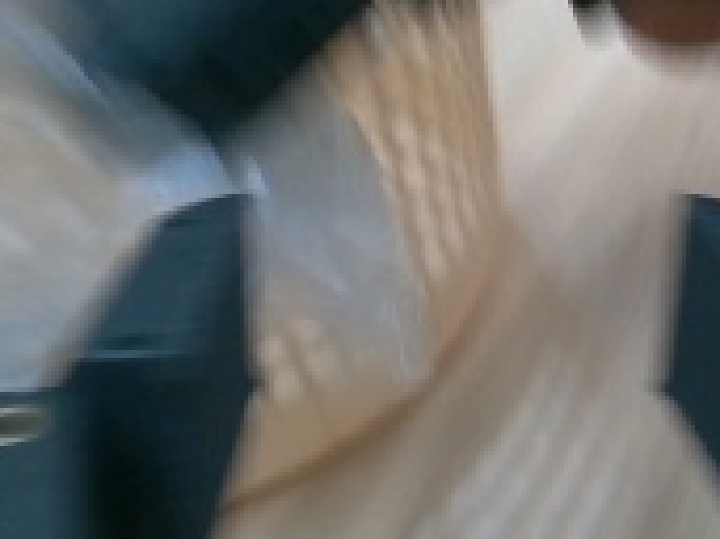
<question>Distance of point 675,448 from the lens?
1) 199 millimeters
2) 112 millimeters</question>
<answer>1</answer>
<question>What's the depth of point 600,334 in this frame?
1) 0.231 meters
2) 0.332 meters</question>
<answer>1</answer>
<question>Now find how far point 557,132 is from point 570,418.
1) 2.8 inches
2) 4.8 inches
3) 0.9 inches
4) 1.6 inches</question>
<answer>2</answer>
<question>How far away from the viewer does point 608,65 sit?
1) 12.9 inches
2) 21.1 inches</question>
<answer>1</answer>
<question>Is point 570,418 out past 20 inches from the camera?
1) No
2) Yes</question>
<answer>1</answer>
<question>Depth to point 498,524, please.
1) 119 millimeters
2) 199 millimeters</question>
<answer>2</answer>
